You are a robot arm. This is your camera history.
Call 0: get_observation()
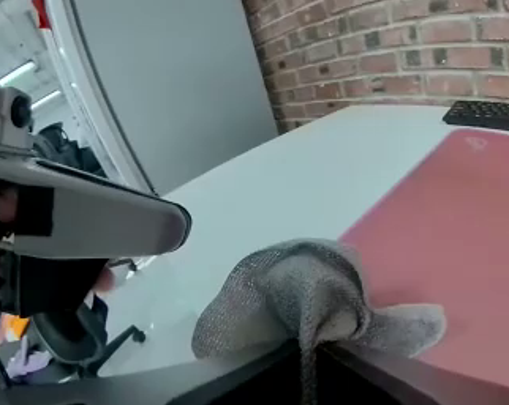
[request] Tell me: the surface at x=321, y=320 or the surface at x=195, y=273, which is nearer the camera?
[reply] The surface at x=321, y=320.
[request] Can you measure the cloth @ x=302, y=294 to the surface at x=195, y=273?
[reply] Straight line: 14.1 centimeters.
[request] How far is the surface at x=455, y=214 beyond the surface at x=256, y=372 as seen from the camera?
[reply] It's 8.0 centimeters deeper.
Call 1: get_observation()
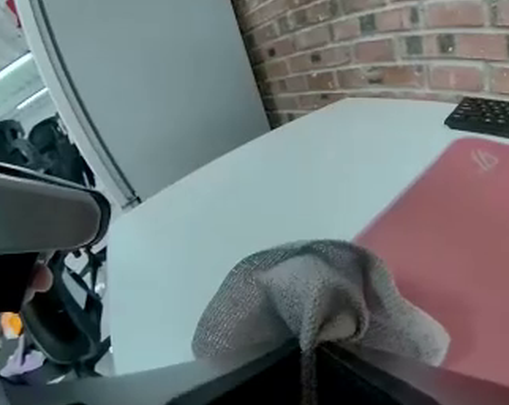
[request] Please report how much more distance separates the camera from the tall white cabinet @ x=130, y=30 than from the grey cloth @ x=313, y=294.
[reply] by 42.8 centimeters
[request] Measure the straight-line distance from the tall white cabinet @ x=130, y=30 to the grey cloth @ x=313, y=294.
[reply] About 73.2 centimeters.
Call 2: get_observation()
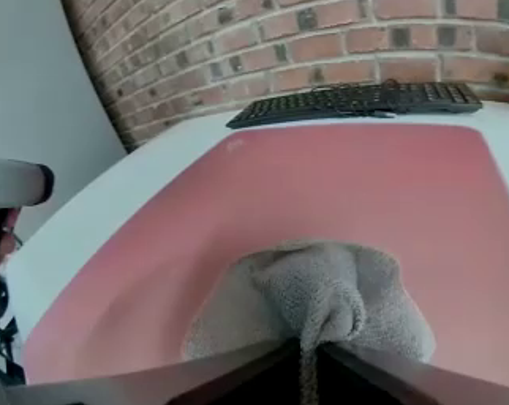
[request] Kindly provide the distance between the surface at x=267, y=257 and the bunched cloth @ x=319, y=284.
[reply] Close to 3.3 centimeters.
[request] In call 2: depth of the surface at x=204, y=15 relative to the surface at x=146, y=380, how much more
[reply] Looks like 43.9 centimeters.
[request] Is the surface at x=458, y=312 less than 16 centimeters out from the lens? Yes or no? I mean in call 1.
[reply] Yes
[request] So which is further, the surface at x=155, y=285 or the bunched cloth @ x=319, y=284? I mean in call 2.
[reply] I think the surface at x=155, y=285.
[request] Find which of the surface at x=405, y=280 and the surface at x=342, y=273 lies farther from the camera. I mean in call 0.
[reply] My answer is the surface at x=405, y=280.
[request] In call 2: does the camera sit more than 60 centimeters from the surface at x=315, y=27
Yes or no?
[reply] No
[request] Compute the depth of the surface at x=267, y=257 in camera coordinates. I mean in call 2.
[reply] Approximately 12.6 centimeters.
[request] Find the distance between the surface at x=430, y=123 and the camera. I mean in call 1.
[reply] 28.7 centimeters or so.
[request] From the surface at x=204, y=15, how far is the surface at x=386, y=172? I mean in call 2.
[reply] It comes to 57.2 centimeters.
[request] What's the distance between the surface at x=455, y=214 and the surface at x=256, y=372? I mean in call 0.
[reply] Estimated: 19.1 centimeters.
